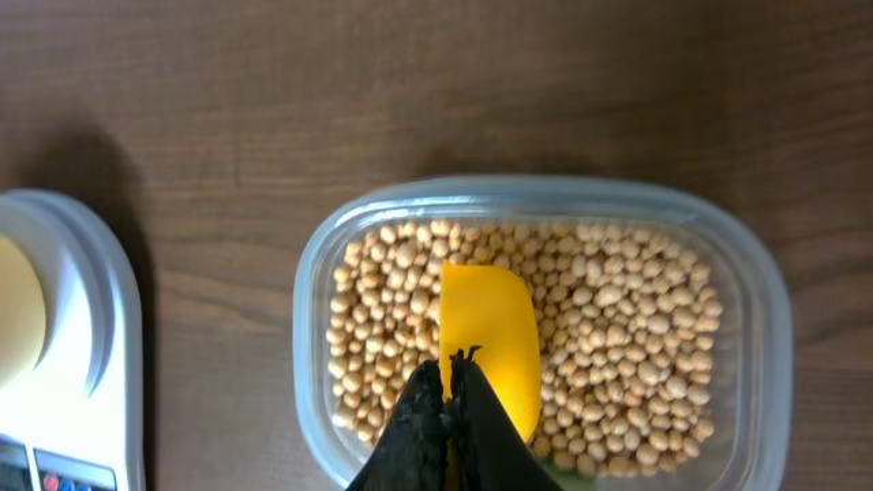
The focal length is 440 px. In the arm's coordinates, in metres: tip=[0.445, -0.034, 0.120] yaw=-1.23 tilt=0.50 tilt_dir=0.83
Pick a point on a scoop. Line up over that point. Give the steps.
Scoop: at (22, 302)
Going straight down, the gripper lands at: (498, 315)
Gap right in the image ≈ -0.250 m
Gap up in the image ≈ 0.003 m
Image right, in the arm's axes = (cos(yaw), sin(yaw)) = (cos(-1.23), sin(-1.23)) = (0.334, -0.942)
Image up, in the arm's axes = (-sin(yaw), cos(yaw)) = (0.942, 0.334)
Move = gap right × image right + gap up × image up = -0.250 × (0.334, -0.942) + 0.003 × (0.942, 0.334) = (-0.081, 0.237) m
Target = tip + move = (0.445, -0.034) + (-0.081, 0.237) = (0.364, 0.203) m
Length of the move = √((-0.081)² + 0.237²) = 0.250 m
Lined up to begin with (within 0.02 m)? 0.250 ≥ 0.02, so no
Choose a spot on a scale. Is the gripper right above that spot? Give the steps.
Scale: at (71, 401)
Going straight down, the gripper lands at: (498, 315)
Gap right in the image ≈ -0.243 m
Gap up in the image ≈ -0.058 m
Image right, in the arm's axes = (cos(yaw), sin(yaw)) = (cos(-1.23), sin(-1.23)) = (0.334, -0.942)
Image up, in the arm's axes = (-sin(yaw), cos(yaw)) = (0.942, 0.334)
Move = gap right × image right + gap up × image up = -0.243 × (0.334, -0.942) + (-0.058) × (0.942, 0.334) = (-0.136, 0.210) m
Target = tip + move = (0.445, -0.034) + (-0.136, 0.210) = (0.309, 0.176) m
Length of the move = √((-0.136)² + 0.210²) = 0.250 m
Lined up (within 0.02 m)? 0.250 ≥ 0.02, so no
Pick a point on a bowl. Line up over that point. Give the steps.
Bowl: at (741, 461)
Going straight down, the gripper lands at: (498, 315)
Gap right in the image ≈ 0.082 m
Gap up in the image ≈ -0.030 m
Image right, in the arm's axes = (cos(yaw), sin(yaw)) = (cos(-1.23), sin(-1.23)) = (0.334, -0.942)
Image up, in the arm's axes = (-sin(yaw), cos(yaw)) = (0.942, 0.334)
Move = gap right × image right + gap up × image up = 0.082 × (0.334, -0.942) + (-0.030) × (0.942, 0.334) = (-0.001, -0.087) m
Target = tip + move = (0.445, -0.034) + (-0.001, -0.087) = (0.444, -0.121) m
Length of the move = √((-0.001)² + (-0.087)²) = 0.087 m
Lined up to begin with (within 0.02 m)? 0.087 ≥ 0.02, so no
